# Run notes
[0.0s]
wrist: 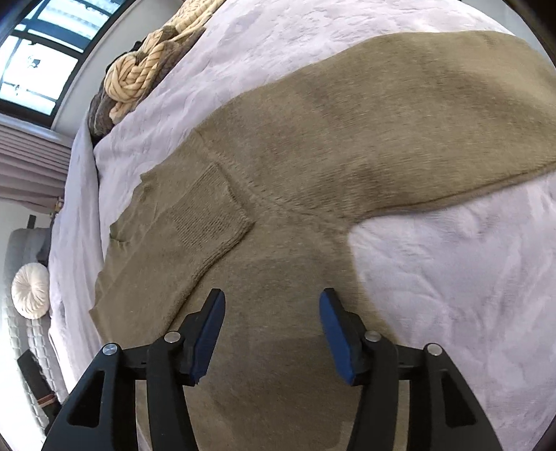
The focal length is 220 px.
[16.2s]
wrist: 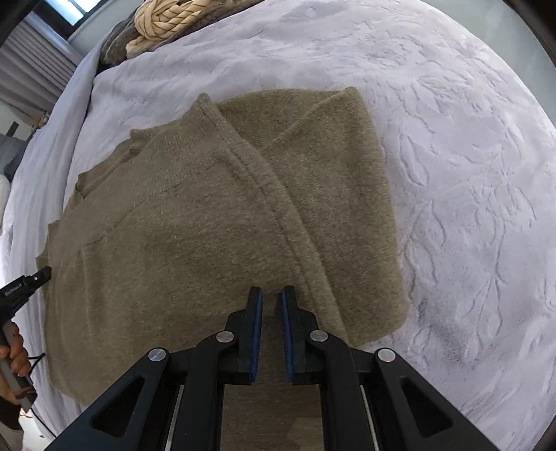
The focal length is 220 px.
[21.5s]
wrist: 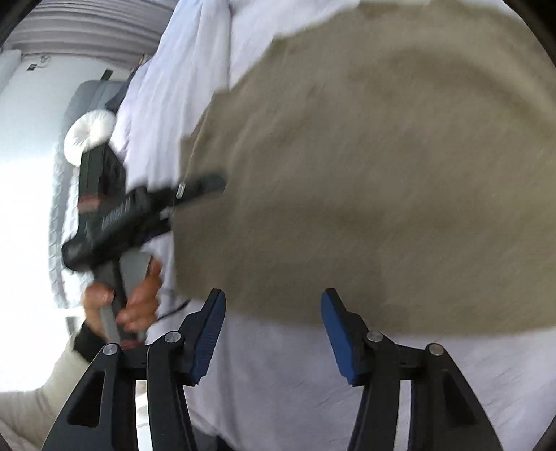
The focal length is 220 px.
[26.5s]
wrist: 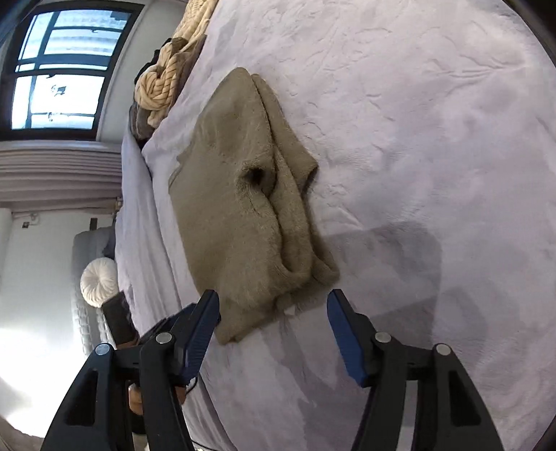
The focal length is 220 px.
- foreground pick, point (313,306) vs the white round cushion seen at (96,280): point (313,306)
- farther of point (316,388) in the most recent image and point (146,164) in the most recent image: point (146,164) in the most recent image
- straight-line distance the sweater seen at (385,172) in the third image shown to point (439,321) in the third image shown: 9.4 cm
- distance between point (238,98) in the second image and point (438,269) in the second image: 19.4 cm
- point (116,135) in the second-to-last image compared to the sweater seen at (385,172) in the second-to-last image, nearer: the sweater seen at (385,172) in the second-to-last image
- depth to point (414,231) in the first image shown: 11.7 cm
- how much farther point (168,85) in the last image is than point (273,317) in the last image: 27.8 cm
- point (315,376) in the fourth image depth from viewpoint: 14.8 cm
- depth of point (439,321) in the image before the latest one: 9.1 cm
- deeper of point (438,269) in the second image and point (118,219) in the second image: point (118,219) in the second image
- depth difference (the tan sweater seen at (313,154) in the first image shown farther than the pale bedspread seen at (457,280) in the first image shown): 6.4 cm
